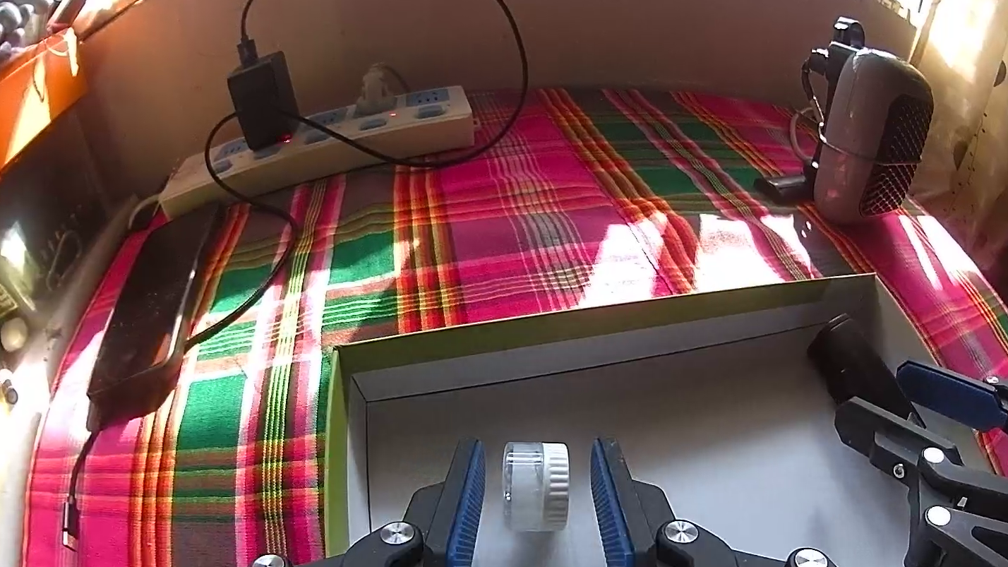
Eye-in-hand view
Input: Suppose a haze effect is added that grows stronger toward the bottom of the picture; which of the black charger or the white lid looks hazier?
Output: The white lid
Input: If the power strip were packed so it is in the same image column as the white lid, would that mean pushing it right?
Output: Yes
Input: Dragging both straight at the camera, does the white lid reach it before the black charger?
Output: Yes
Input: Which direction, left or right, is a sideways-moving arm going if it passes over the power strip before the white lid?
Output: Right
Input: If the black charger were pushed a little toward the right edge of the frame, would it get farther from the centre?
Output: No
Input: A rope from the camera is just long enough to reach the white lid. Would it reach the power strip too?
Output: No
